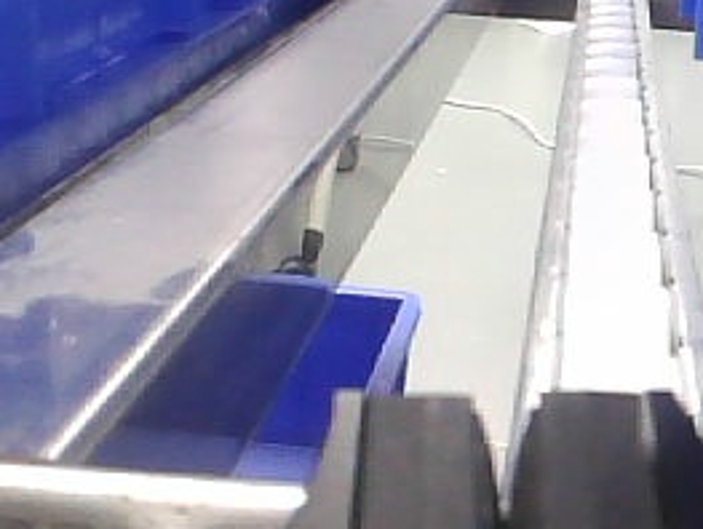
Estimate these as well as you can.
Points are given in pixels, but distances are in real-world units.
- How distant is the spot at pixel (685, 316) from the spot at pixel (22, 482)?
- 155 millimetres
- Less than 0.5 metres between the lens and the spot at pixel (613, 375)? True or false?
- true
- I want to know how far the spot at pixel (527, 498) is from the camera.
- 95 millimetres
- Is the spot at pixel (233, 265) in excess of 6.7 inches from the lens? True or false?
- true
